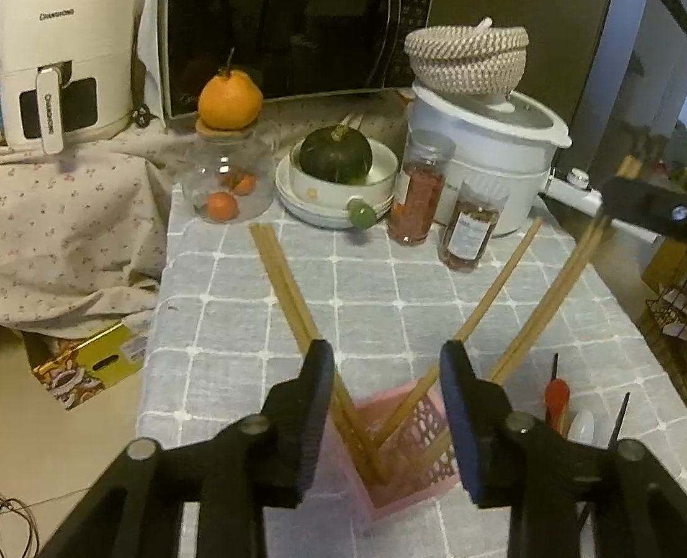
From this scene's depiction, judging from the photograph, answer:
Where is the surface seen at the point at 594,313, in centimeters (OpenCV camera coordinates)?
(33.4, 5.1, 43.1)

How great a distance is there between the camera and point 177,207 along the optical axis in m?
0.510

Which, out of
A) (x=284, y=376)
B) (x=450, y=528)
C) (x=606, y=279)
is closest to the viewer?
(x=450, y=528)

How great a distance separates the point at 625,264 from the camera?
3.439 feet

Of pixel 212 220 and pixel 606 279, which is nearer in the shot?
pixel 212 220

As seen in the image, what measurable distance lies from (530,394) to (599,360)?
11.8cm

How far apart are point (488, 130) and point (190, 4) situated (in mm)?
410

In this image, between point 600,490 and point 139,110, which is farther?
point 139,110

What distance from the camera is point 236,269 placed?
0.437 metres

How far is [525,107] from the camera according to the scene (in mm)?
482

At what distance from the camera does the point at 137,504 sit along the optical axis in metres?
0.057

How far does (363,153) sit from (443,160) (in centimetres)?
11.8

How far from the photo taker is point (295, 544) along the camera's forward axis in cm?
23.7

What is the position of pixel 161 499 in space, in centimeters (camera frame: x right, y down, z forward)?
(-4.0, 4.7, 6.5)

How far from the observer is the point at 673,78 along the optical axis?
608 mm

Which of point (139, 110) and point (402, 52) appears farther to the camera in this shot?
point (402, 52)

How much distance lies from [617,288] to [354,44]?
1021 mm

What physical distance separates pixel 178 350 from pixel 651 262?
1.319 m

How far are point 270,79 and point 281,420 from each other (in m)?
0.536

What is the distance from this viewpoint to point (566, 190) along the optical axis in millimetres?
473

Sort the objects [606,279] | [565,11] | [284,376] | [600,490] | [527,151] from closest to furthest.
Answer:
[600,490] < [284,376] < [527,151] < [565,11] < [606,279]

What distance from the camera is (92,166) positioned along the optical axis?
0.448 meters

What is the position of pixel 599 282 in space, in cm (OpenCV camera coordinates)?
(37.7, 1.1, 47.3)
